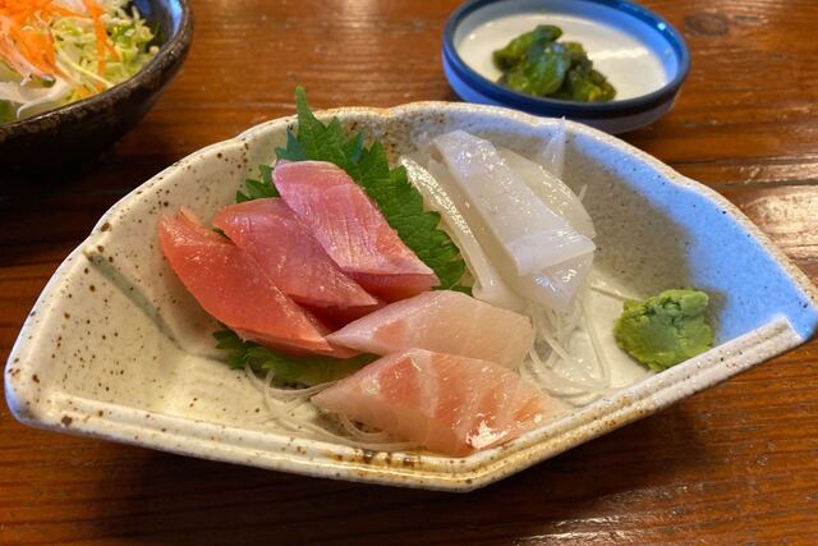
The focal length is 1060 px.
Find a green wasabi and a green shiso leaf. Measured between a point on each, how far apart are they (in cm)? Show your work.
Green wasabi: at (665, 327), depth ≈ 25.7 cm
Green shiso leaf: at (375, 187), depth ≈ 26.1 cm
Gap across the image ≈ 7.8 cm
Depth gap = 26.1 - 25.7 = 0.4 cm
Distance = √(gap across the image² + depth gap²) = √(7.8² + 0.4²) = 7.8 cm
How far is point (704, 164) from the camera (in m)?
0.33
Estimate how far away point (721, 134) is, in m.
0.34
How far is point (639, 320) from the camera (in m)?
0.26
